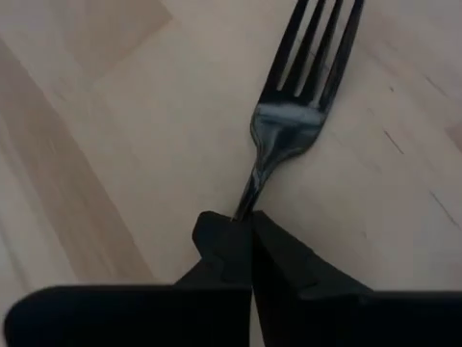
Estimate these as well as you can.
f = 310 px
Input: In this camera frame, is the dark grey-black fork above or below where the gripper is pointing, i.e. should it move up or down? Tell me briefly.
Output: Looks like up.
Input: Along the line the hand is pointing, how far ahead of the fingertips does the dark grey-black fork lie? Report lengths in cm. Tell me briefly.
Output: Approximately 1.1cm.
Input: Operator check: the dark grey-black fork left or right of TCP? Tell me briefly.
Output: Right!
